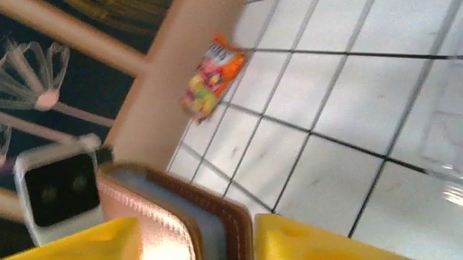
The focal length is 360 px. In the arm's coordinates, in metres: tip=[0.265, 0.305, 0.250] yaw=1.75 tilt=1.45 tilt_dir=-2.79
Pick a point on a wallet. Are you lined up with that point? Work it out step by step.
Wallet: at (216, 235)
Where the gripper would land if lowered straight down: (199, 236)
Gap right in the image ≈ 0.000 m
Gap up in the image ≈ 0.002 m
Image right, in the arm's axes = (cos(yaw), sin(yaw)) = (cos(1.75), sin(1.75)) = (-0.178, 0.984)
Image up, in the arm's axes = (-sin(yaw), cos(yaw)) = (-0.984, -0.178)
Move = gap right × image right + gap up × image up = 0.000 × (-0.178, 0.984) + 0.002 × (-0.984, -0.178) = (-0.002, 0.000) m
Target = tip + move = (0.265, 0.305) + (-0.002, 0.000) = (0.263, 0.305) m
Length of the move = √((-0.002)² + 0.000²) = 0.002 m
Lined up (within 0.02 m)? 0.002 < 0.02, so yes
